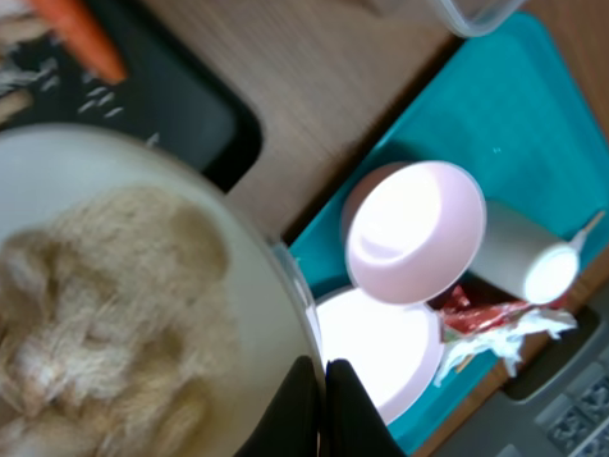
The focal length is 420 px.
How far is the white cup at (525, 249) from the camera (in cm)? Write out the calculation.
Real size: about 6.0 cm
Edge pixels: (505, 289), (539, 225)
Size in the image = sqrt((539 - 505)^2 + (289 - 225)^2) = 72 px
Depth = focal length * real size / size in the image = 420 * 6.0 / 72 = 35.0 cm
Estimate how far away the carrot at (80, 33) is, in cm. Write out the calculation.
Real size: about 2.0 cm
Edge pixels: (66, 45), (95, 21)
Size in the image = sqrt((95 - 66)^2 + (45 - 21)^2) = 38 px
Depth = focal length * real size / size in the image = 420 * 2.0 / 38 = 22.1 cm
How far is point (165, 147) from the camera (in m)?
0.274
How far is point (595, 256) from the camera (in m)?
0.491
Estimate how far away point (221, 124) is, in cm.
28.2
